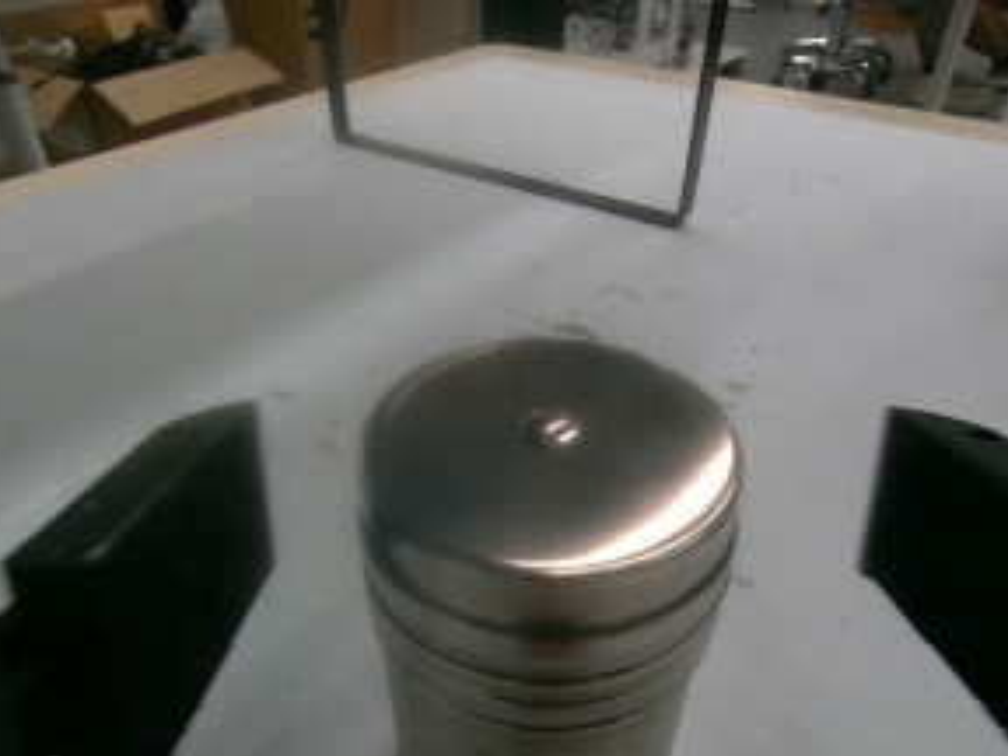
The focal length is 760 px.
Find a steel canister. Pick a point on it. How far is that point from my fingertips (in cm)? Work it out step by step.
Where the fingertips would meet: at (556, 471), depth: about 11.4 cm
Steel canister: at (551, 579), depth: about 6.6 cm
Ahead = object depth - fingertip depth = 6.6 - 11.4 = -4.8 cm
Right of the fingertips: about -0.4 cm
Down from the fingertips: about 0.6 cm
Straight-line distance = sqrt(ahead^2 + right^2 + down^2) = sqrt((-4.8)^2 + (-0.4)^2 + 0.6^2) = 4.9 cm
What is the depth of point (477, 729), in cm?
8.0
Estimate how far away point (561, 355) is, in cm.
9.1
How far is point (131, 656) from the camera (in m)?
0.067
